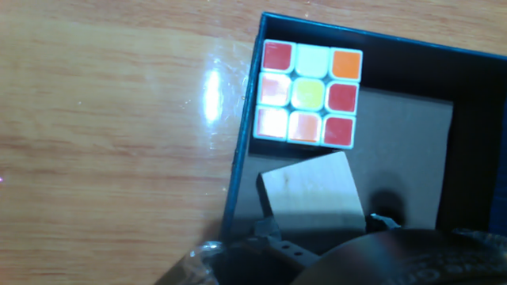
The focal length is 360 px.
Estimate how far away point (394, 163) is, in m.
0.259
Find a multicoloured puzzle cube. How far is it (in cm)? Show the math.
Pixel: (310, 93)
Opposite edges: (257, 88), (357, 99)
Size in the image = sqrt((357 - 257)^2 + (99 - 88)^2) = 101 px
Physical size: about 5.6 cm
Depth = focal length * physical size / size in the image = 360 * 5.6 / 101 = 20.0 cm
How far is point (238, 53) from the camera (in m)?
0.257
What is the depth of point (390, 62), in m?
0.217
